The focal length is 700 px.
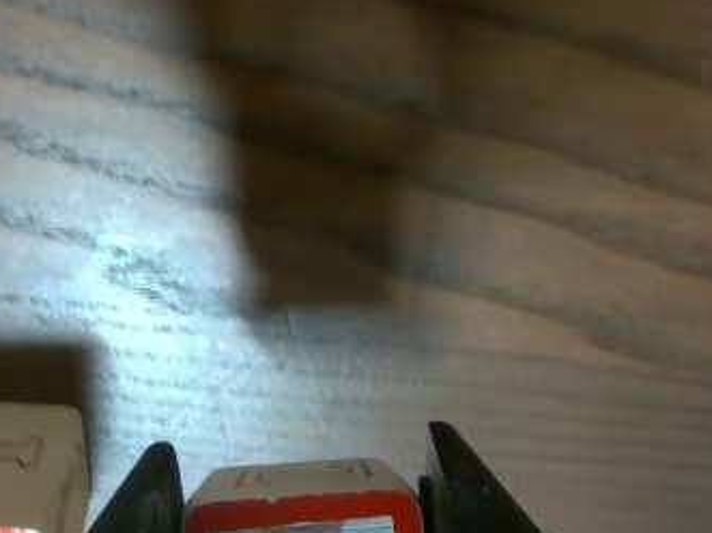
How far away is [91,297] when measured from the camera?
12.3 centimetres

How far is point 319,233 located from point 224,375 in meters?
0.035

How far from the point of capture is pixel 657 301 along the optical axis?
0.140 metres

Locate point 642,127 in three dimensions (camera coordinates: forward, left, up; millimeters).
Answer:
(122, -48, 23)

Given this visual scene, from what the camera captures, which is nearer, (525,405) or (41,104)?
(41,104)

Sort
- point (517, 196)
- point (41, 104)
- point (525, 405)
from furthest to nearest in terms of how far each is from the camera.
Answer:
point (525, 405), point (517, 196), point (41, 104)

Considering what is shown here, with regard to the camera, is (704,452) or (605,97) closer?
(605,97)

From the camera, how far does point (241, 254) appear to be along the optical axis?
123 mm

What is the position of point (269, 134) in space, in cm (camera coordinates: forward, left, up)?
(11.3, 1.4, 2.2)

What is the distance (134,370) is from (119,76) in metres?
0.057

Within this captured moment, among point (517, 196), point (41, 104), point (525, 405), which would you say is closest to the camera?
point (41, 104)

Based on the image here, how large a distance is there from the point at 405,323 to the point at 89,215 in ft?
0.201

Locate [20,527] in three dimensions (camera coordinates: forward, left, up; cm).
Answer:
(10.9, 5.4, -4.2)

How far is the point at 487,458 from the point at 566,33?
8.9 centimetres

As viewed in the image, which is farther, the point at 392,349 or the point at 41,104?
the point at 392,349

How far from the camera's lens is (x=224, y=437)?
14.3 cm

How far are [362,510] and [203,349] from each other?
57 millimetres

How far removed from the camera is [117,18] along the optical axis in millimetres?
100

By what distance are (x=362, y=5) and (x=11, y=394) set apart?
3.84 inches

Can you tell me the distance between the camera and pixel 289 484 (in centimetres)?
8.7

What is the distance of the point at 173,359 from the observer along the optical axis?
5.20 inches

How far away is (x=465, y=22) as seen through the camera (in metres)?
0.109

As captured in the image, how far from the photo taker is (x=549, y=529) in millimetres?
169
